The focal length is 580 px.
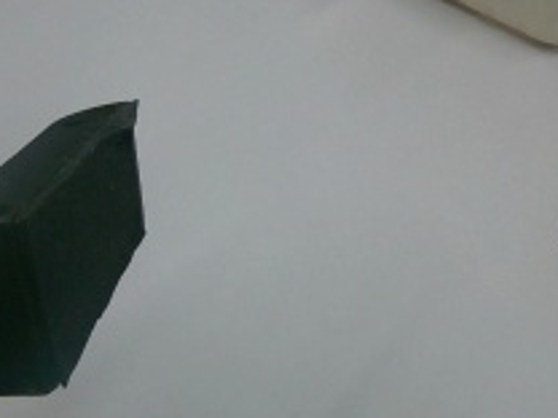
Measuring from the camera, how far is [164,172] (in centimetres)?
28.3

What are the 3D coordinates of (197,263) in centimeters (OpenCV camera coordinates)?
(-3.4, 2.3, 24.9)

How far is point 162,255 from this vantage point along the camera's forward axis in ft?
0.82

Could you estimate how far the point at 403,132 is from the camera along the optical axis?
1.029 ft

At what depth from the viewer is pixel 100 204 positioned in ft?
0.30

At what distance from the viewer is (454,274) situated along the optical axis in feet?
0.82

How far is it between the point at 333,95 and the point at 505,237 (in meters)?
0.13

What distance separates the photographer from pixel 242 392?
8.39 inches

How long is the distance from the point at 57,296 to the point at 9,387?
13 mm

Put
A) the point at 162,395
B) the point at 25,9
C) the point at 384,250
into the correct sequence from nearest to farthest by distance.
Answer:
the point at 162,395 → the point at 384,250 → the point at 25,9

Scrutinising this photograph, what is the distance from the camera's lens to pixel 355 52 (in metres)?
0.36

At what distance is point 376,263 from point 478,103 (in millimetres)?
143

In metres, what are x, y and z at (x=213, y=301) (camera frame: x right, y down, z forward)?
(-0.026, 0.036, 0.237)

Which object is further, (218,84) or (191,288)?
(218,84)

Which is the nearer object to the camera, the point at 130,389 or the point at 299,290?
the point at 130,389

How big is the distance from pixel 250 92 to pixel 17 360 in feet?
0.87

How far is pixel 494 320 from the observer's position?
0.24m

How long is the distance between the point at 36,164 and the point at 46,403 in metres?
0.15

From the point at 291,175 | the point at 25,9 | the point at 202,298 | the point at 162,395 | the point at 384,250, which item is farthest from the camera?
the point at 25,9

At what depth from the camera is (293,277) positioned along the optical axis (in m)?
0.25

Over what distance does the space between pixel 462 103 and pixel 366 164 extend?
8.6cm

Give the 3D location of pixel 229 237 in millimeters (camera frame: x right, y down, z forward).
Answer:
(-21, 12, 259)

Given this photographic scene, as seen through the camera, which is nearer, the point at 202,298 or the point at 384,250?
the point at 202,298
